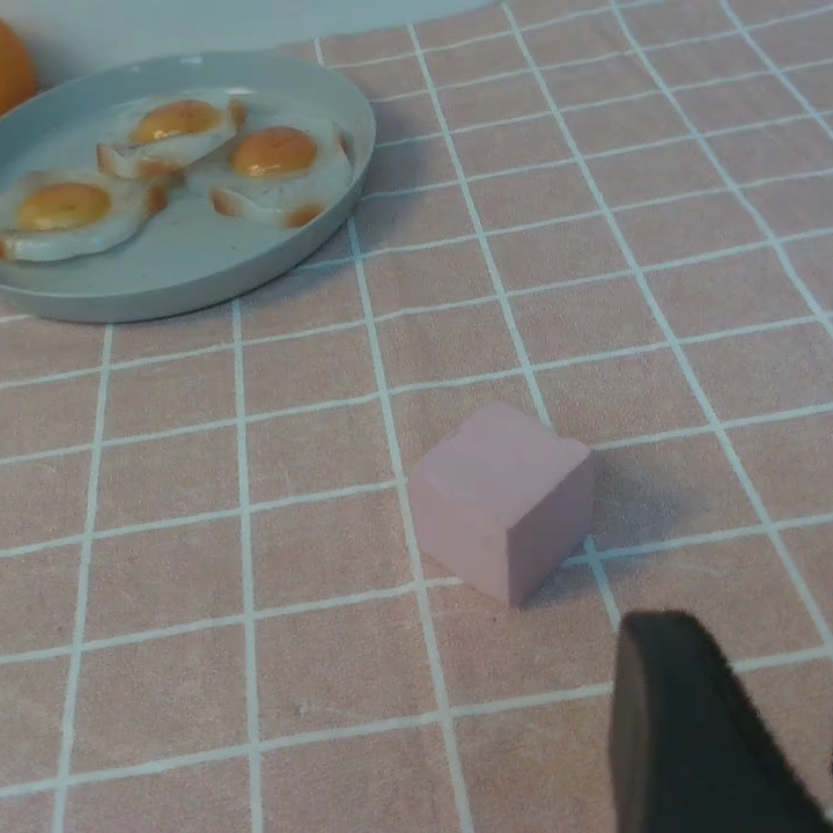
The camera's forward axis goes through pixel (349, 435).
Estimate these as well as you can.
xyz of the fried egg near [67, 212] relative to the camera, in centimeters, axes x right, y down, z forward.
(-11.9, -9.5, 44.5)
